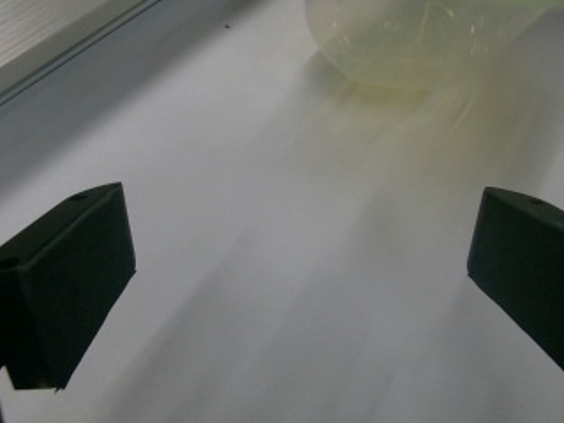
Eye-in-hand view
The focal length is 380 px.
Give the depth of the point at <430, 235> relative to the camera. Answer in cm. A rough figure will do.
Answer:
~14 cm
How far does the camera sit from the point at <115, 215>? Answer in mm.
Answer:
~85 mm
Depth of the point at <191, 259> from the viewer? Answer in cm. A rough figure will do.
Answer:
~13 cm
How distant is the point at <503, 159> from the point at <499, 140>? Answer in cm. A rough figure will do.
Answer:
~1 cm
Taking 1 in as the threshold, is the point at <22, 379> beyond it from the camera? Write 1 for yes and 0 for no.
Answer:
1
